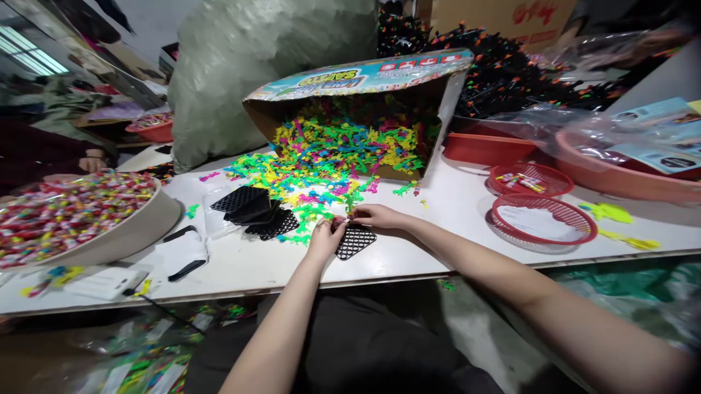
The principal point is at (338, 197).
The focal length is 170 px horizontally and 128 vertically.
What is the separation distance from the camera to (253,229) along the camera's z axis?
0.41 meters

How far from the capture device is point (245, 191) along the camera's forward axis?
39.5 centimetres

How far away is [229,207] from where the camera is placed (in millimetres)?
354

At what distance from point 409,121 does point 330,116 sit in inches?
9.16

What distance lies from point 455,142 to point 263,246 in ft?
2.10

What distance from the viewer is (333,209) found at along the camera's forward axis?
1.489ft

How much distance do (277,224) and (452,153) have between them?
572mm

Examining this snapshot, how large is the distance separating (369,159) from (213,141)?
57.9 centimetres

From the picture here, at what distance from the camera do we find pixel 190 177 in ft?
2.32

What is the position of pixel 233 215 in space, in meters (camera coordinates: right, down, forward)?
(-0.209, 0.048, 0.341)

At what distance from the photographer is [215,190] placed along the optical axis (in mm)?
578

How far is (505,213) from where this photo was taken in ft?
1.19

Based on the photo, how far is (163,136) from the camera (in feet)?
3.46

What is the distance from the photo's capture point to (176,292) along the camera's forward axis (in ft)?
1.15

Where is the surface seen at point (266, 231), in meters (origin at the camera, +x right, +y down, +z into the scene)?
(-0.165, 0.103, 0.394)

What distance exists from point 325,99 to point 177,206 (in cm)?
65.0

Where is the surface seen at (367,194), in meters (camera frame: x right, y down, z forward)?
(0.081, -0.011, 0.475)
